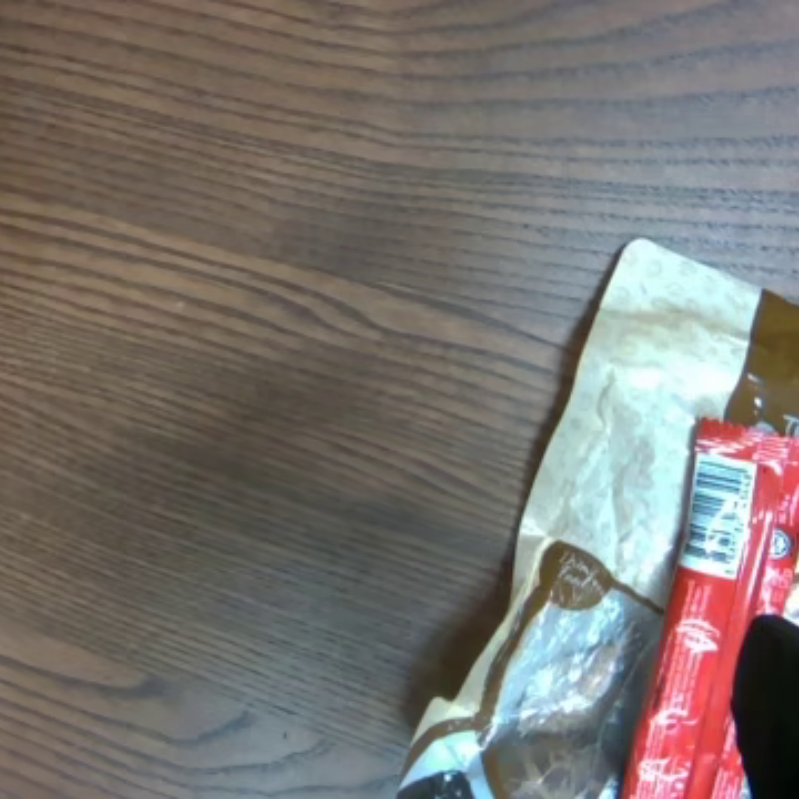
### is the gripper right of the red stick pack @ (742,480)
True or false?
False

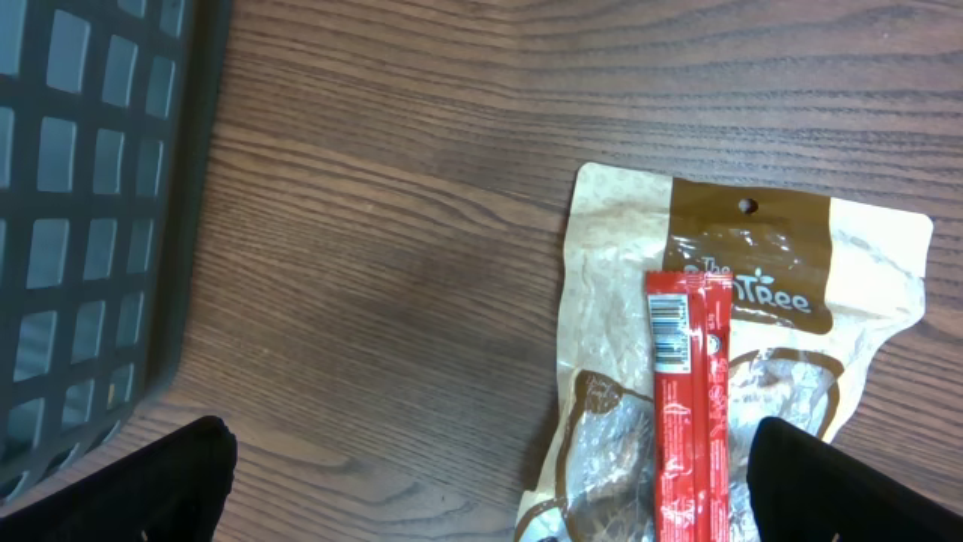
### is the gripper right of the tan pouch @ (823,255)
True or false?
False

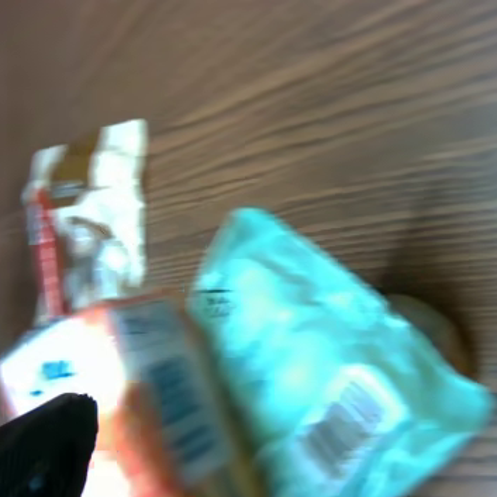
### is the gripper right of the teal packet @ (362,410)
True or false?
False

